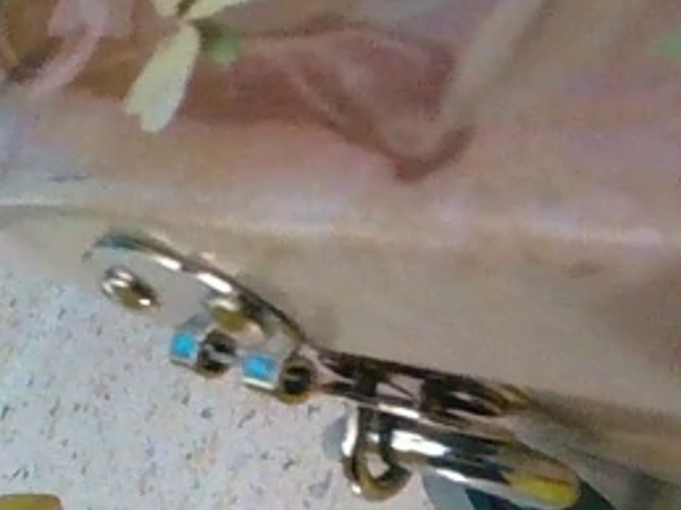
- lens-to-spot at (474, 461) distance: 0.088 meters
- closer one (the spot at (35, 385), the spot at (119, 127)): The spot at (119, 127)
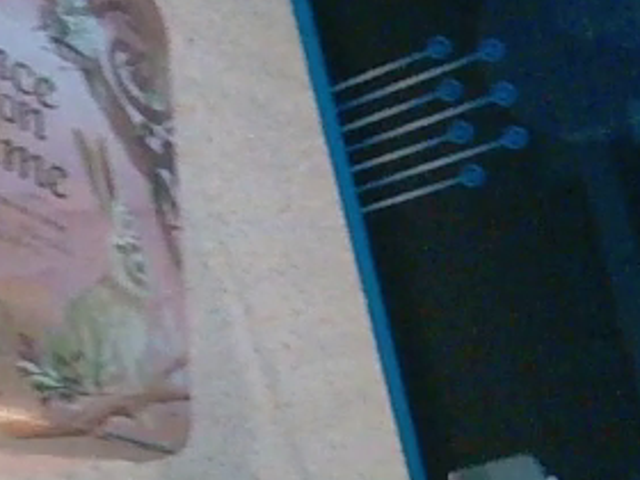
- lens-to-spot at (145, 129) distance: 0.309 meters
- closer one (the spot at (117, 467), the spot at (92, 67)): The spot at (92, 67)
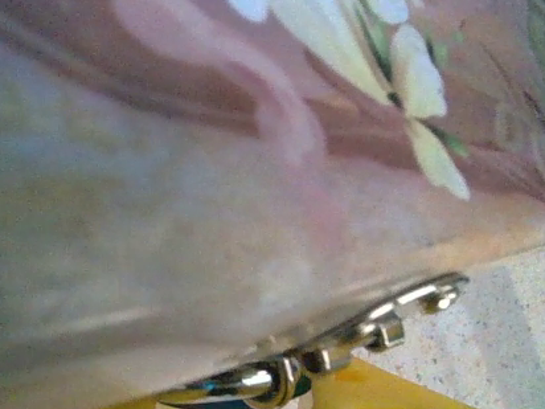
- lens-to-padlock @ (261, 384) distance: 0.068 meters
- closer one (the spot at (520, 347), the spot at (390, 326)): The spot at (390, 326)
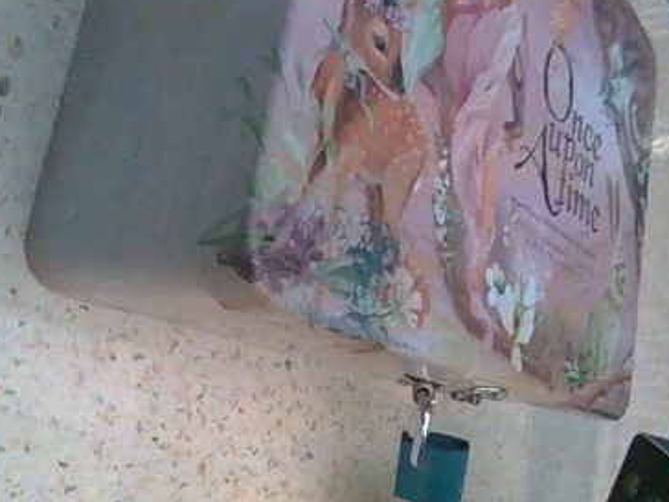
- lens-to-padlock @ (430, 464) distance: 0.251 meters
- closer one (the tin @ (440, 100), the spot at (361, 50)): The spot at (361, 50)
